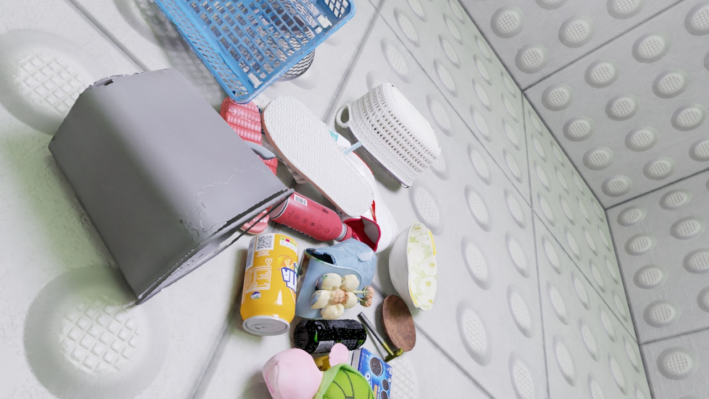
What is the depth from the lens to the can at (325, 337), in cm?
84.0
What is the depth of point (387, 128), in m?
1.149
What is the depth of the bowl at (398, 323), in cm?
101.0
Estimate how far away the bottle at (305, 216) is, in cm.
92.4
